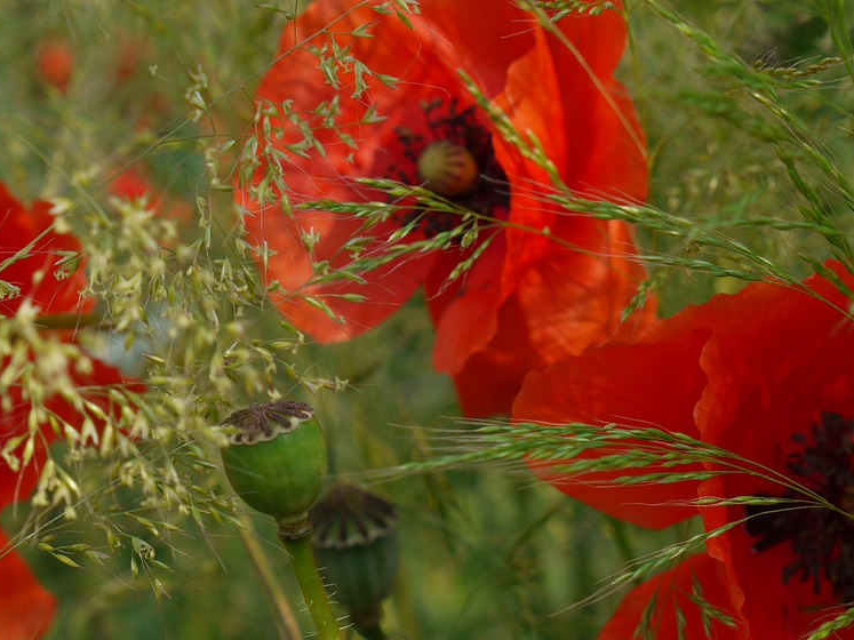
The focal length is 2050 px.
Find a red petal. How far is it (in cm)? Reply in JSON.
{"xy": [624, 402], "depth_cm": 23.1}
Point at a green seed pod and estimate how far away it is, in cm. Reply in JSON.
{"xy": [357, 550], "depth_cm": 25.7}
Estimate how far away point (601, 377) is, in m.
0.228
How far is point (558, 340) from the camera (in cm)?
24.8
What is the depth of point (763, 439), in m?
0.259
